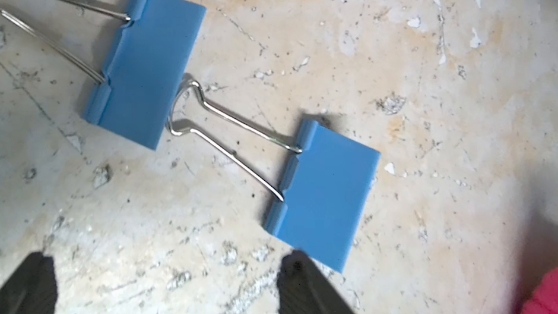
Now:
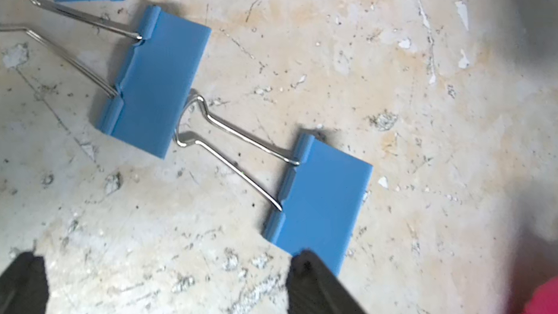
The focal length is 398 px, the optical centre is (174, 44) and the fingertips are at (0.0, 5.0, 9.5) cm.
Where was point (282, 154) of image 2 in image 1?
[283, 141]
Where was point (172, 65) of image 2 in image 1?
[164, 48]
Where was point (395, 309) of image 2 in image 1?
[401, 298]
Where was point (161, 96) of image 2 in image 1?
[152, 82]
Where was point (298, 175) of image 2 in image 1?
[301, 163]
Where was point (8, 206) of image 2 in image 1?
out of view
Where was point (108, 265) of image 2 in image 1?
[98, 263]
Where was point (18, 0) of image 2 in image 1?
out of view
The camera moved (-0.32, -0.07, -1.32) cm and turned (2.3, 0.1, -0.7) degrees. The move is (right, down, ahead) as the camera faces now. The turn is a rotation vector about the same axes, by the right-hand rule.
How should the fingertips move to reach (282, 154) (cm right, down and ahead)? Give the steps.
In image 1: (283, 141)
Lens distortion: small
Without the rotation = (283, 141) rotated by (-2.3, -0.1, 0.7) degrees = (282, 159)
Disparity in y = 159 - 154 = 5 px, too small to triangulate
Depth by eye: about 18.4 cm
Right of the camera: about 5.0 cm
Down from the camera: about 4.8 cm
From the fingertips = (right, down, depth) - fingertips = (5.0, 4.8, 18.4) - (0.0, 5.0, 9.5) = (5.0, -0.2, 8.9) cm
If I closed now, would that point be between the fingertips? no
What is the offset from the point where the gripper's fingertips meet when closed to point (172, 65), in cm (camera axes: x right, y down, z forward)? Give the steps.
In image 1: (164, 48)
Lens distortion: small
Without the rotation = (164, 48) rotated by (-2.3, -0.1, 0.7) degrees = (163, 64)
Disparity in x = 163 - 172 = -9 px, too small to triangulate
Depth by eye: about 15.5 cm
Right of the camera = (x - centre x) * depth / focal length = (172 - 174) * 15.5 / 398 = -0.1 cm
Down from the camera = (y - centre y) * depth / focal length = (65 - 44) * 15.5 / 398 = 0.8 cm
From the fingertips = (right, down, depth) - fingertips = (-0.1, 0.8, 15.5) - (0.0, 5.0, 9.5) = (-0.1, -4.2, 6.0) cm
If I closed now, would that point be between the fingertips? no
